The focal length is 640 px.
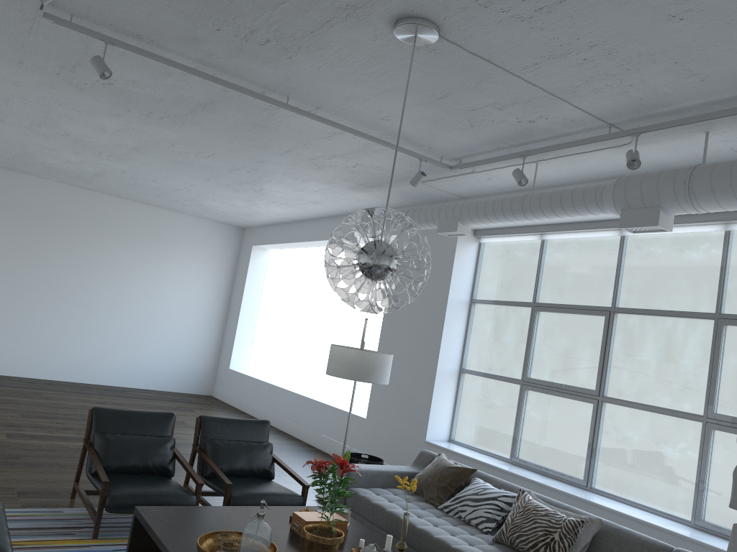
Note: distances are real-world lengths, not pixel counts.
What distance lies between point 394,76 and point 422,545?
3.01m

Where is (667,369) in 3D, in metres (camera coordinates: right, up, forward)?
(8.37, -2.63, 17.85)

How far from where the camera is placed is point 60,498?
4730 millimetres

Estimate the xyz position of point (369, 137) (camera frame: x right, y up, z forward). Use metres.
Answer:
(0.01, 1.13, 5.19)

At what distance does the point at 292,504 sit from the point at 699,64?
388 centimetres

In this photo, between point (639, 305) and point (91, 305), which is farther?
point (639, 305)

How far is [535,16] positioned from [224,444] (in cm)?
386

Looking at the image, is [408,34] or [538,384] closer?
[408,34]

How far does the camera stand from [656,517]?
4753 millimetres

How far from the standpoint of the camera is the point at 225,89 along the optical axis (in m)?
4.85

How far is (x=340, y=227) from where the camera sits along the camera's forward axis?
335 cm

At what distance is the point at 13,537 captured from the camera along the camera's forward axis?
384cm

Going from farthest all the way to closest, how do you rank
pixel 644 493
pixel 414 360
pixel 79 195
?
pixel 644 493 → pixel 79 195 → pixel 414 360

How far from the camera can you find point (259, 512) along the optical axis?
10.1 ft

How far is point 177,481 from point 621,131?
4.65 meters

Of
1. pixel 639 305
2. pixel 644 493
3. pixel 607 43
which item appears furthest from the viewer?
pixel 639 305

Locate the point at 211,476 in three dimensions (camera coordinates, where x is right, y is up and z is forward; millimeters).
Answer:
(-1229, -1579, 5010)

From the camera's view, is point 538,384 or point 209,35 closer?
point 209,35

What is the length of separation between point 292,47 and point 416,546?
10.7 ft

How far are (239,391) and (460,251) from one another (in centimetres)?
563

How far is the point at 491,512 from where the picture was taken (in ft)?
14.2

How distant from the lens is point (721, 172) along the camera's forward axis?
385 cm

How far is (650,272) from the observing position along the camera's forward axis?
18.5 m
